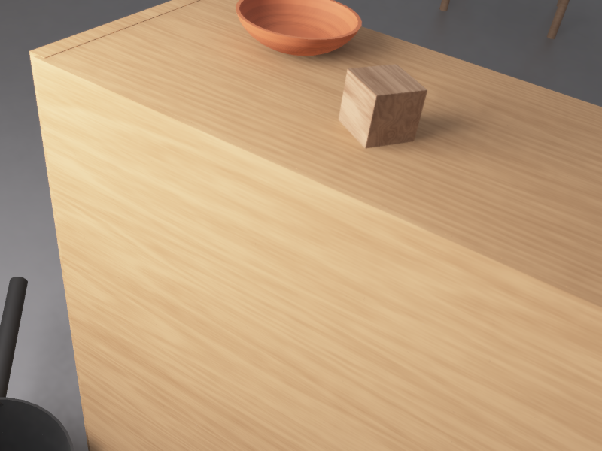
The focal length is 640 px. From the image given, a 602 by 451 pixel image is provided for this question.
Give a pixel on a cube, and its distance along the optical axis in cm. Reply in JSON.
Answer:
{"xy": [381, 105], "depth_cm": 38.6}

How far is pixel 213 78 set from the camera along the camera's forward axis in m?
0.452

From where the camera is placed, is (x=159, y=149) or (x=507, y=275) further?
(x=159, y=149)

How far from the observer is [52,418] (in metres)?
0.707

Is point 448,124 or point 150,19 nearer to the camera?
point 448,124

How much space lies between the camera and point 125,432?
67.0 cm

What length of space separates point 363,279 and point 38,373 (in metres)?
0.661

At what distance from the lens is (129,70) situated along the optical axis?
1.464 ft

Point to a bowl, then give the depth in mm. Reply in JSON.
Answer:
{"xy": [299, 24], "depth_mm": 537}

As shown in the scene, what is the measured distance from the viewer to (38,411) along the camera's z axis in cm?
71.8

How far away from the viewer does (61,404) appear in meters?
0.851

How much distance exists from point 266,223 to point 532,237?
159mm

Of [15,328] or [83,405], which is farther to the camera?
[15,328]

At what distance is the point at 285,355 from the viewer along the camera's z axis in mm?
463

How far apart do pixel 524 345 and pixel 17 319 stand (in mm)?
647

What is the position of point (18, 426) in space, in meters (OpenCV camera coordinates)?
(-0.328, 0.234, 0.746)

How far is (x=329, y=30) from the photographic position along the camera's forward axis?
1.738 ft

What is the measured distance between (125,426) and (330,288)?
1.208 ft

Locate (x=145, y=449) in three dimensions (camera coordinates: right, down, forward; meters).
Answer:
(-0.161, 0.233, 0.665)
